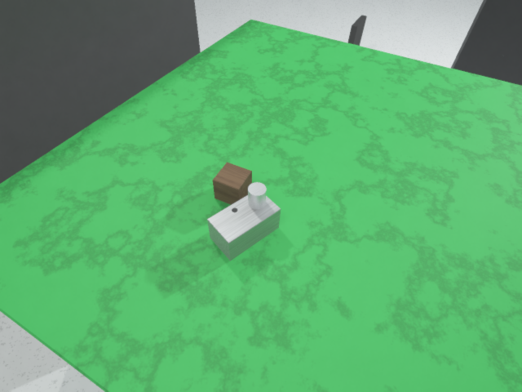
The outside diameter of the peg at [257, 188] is 0.8 inches.
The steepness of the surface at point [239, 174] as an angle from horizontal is 0°.
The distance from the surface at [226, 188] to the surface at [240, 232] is 2.9 inches.
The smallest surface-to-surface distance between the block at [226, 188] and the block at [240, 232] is 0.5 inches.
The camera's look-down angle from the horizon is 49°.
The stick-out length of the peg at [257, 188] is 0.9 inches.
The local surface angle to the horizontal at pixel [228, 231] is 0°.
